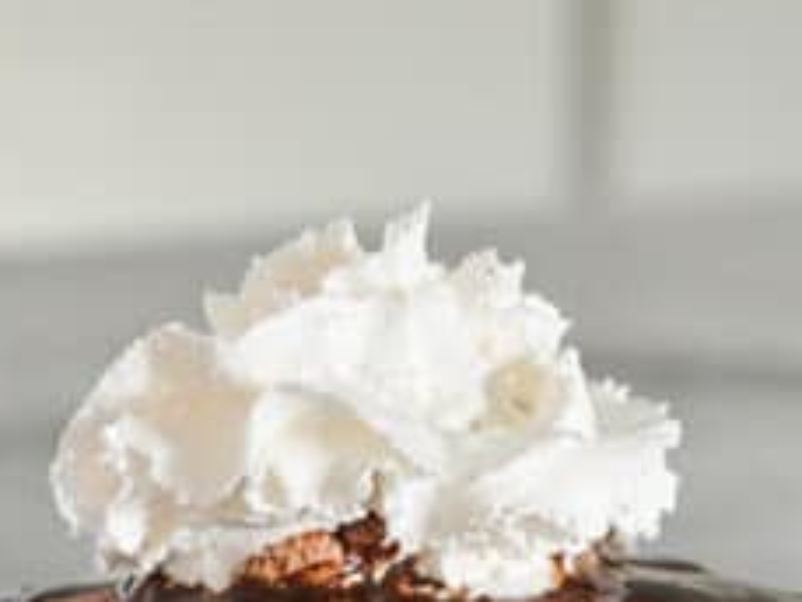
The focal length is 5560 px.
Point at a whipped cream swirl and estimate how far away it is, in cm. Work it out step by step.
Location: (362, 425)
Edges: (68, 432), (677, 425)
Apparent span = √((677 − 68)² + (432 − 425)²) = 609 px
Real span ≈ 6.0 cm
Distance from the camera = focal length × real span / apparent span = 5560 × 6.0 / 609 = 54.8 cm
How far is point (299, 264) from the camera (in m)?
0.563
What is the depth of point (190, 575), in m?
0.538
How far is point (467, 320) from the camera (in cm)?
55.7
